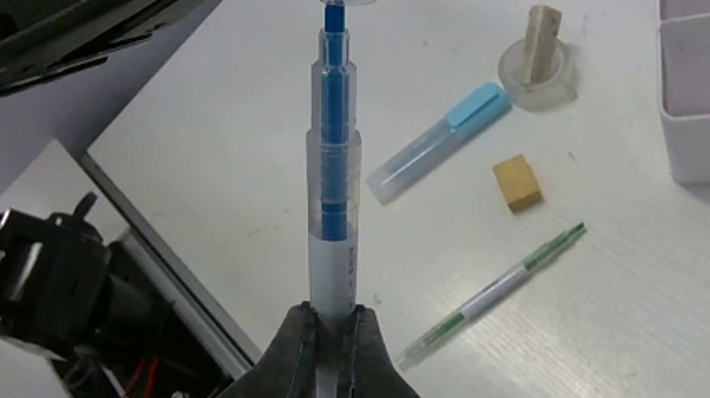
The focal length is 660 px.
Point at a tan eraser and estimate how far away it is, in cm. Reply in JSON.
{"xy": [518, 183], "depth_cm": 42.7}
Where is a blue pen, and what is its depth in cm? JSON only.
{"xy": [337, 163], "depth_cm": 11.8}
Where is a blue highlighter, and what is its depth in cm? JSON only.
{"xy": [437, 142], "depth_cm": 47.0}
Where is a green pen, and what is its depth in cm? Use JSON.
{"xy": [496, 293], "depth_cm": 40.9}
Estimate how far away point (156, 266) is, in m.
0.553
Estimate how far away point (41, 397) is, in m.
0.549
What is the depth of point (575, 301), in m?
0.388
